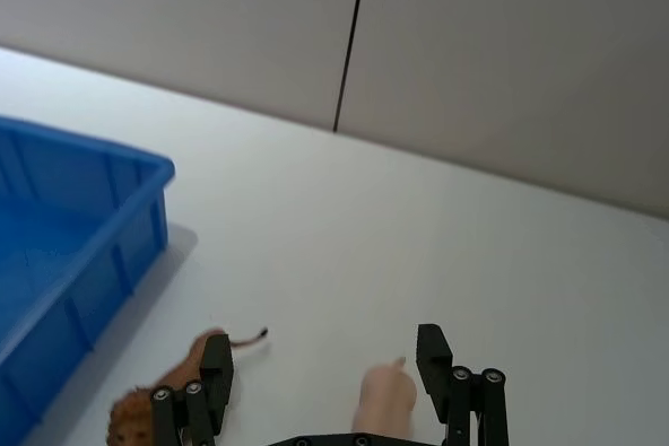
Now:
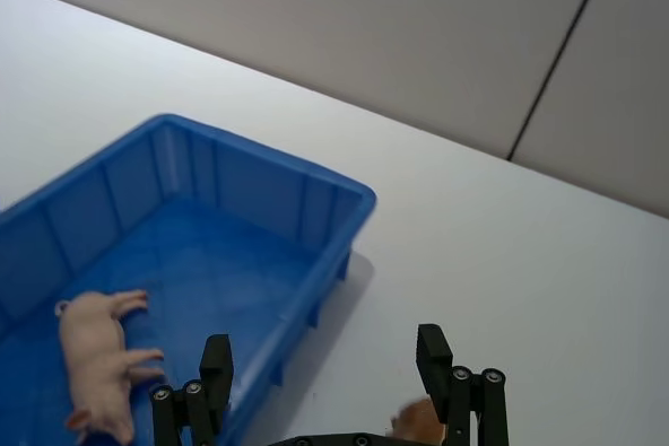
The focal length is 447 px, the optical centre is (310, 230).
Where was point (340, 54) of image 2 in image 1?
[167, 47]
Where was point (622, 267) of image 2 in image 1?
[424, 209]
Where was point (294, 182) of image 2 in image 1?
[98, 162]
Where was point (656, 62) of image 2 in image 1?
[424, 33]
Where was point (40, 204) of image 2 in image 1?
out of view
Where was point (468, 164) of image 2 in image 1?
[295, 138]
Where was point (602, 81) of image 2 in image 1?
[390, 53]
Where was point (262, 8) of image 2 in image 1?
[82, 6]
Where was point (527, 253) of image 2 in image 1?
[343, 208]
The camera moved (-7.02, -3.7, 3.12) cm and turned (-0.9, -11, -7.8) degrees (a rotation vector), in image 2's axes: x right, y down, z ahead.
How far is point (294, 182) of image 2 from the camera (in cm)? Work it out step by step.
Match in image 1: (98, 162)
Lens distortion: small
With the camera's turn undone = (98, 162) rotated by (0.9, 11, 7.8) degrees = (205, 139)
Disparity in x = 205 - 294 = -89 px
Pixels from centre = 205 - 310 = -105 px
Depth = (focal length * move right - pixels from centre * move ahead) / disparity = (447 * (-7.02) - (-105) * 3.12) / (-89) = (-3137.94 - (-327.6)) / (-89) = -2810.34 / (-89) = 31.6 cm
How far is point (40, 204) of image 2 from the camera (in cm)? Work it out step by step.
Match in image 1: out of view, so can't triangulate
Depth: about 26.2 cm
